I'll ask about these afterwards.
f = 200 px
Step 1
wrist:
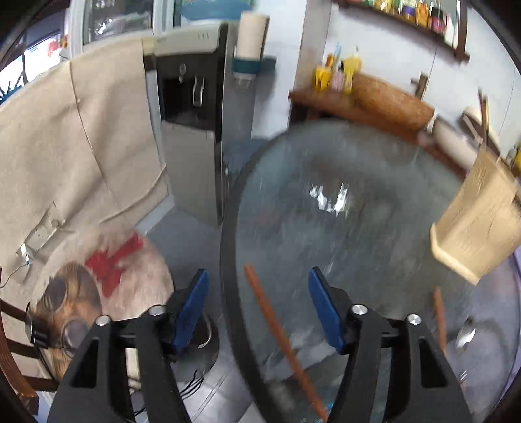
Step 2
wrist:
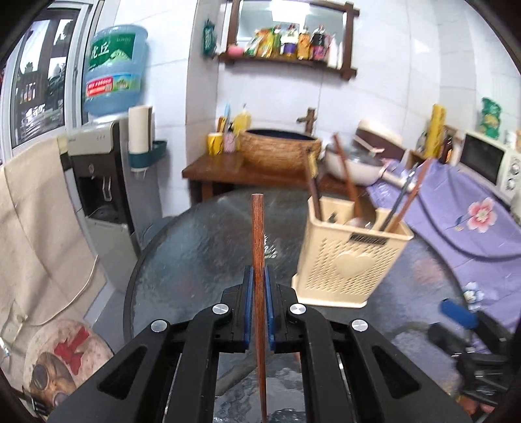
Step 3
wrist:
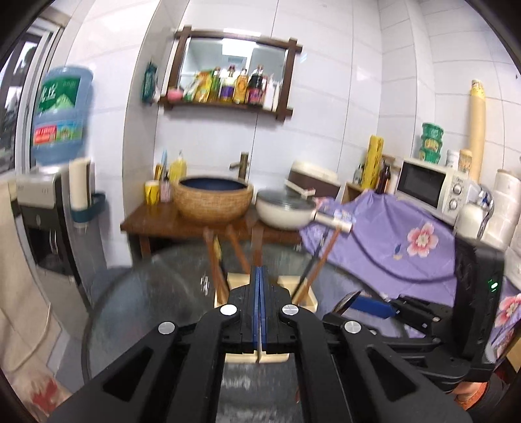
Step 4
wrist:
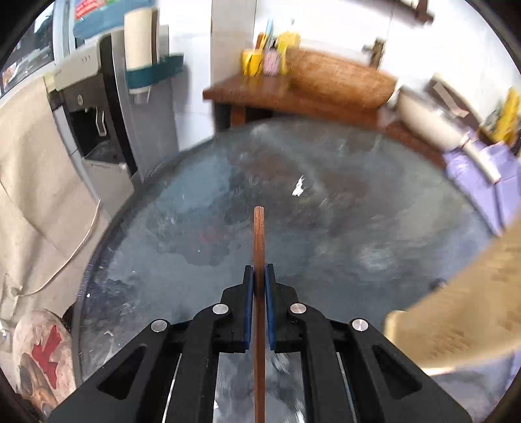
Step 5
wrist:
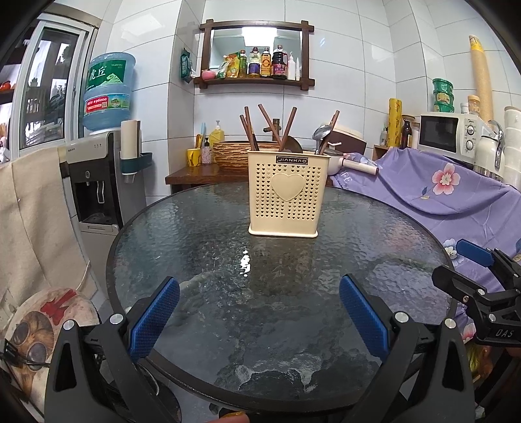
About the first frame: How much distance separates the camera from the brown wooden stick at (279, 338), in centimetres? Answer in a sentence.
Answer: It's about 13.4 centimetres away.
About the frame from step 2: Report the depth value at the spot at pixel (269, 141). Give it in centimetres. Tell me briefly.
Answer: 72.1 centimetres or so.
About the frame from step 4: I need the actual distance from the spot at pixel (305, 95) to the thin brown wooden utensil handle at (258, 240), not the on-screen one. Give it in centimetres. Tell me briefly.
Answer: roughly 54.6 centimetres
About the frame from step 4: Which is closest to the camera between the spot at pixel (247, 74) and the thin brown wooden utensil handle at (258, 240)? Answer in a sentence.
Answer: The thin brown wooden utensil handle at (258, 240) is the nearer one.
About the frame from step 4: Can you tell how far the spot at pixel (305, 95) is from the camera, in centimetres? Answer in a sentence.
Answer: It's 49.7 centimetres away.
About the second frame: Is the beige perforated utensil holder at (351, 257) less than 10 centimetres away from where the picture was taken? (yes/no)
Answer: no
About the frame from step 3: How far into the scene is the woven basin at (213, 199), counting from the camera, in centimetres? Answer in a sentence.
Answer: It's about 76.6 centimetres away.
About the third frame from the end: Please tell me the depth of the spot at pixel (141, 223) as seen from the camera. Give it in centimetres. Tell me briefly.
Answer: Looks like 74.5 centimetres.
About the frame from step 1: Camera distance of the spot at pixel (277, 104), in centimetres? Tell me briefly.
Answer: Around 75.1 centimetres.
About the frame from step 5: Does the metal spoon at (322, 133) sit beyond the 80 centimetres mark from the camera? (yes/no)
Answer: no
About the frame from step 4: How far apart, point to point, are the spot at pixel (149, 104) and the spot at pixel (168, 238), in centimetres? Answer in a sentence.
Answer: That's roughly 55.4 centimetres.
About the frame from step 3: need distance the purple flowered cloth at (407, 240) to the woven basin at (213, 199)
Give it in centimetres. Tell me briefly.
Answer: About 88.1 centimetres apart.
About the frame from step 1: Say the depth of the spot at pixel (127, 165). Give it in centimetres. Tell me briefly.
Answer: Around 69.1 centimetres.
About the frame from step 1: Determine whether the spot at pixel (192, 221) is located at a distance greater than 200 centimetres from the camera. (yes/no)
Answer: no
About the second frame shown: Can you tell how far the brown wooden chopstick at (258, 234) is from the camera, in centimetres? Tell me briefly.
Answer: 11.5 centimetres or so.
